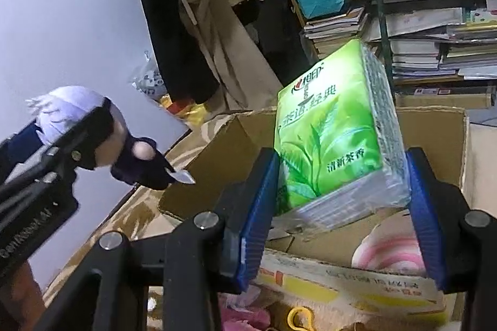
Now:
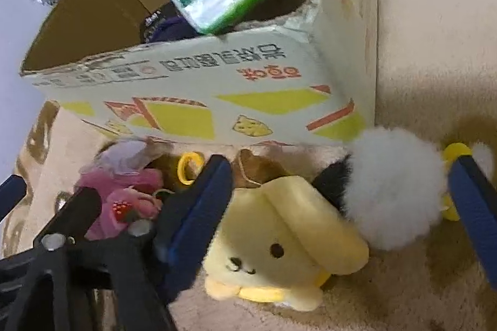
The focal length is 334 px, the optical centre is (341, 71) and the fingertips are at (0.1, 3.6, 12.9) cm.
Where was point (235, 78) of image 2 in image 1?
[376, 289]
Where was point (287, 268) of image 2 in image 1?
out of view
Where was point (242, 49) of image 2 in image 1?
[395, 277]
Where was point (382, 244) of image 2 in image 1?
out of view
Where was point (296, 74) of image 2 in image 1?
[419, 294]
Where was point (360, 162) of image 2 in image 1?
out of view
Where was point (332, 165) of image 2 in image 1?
out of view
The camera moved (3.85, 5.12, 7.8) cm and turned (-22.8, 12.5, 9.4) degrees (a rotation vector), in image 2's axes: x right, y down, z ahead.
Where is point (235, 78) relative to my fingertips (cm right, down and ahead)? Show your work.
In image 1: (376, 289)
Lens distortion: too large to triangulate
Estimated depth ≈ 13.4 cm
Right of the camera = (x - centre x) * depth / focal length = (235 - 341) * 13.4 / 334 = -4.3 cm
Down from the camera = (y - centre y) * depth / focal length = (78 - 71) * 13.4 / 334 = 0.3 cm
Offset = (right, down, depth) - fingertips = (-4.3, 0.3, 13.4) - (0.1, 3.6, 12.9) = (-4.4, -3.3, 0.5) cm
If I closed now, would that point be between the fingertips? no
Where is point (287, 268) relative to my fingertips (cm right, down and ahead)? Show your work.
In image 1: out of view, so can't triangulate
Estimated depth ≈ 12.8 cm
Right of the camera ≈ -2.4 cm
Down from the camera ≈ 8.8 cm
Offset = (right, down, depth) - fingertips = (-2.4, 8.8, 12.8) - (0.1, 3.6, 12.9) = (-2.5, 5.2, -0.1) cm
If I closed now, would that point be between the fingertips? no
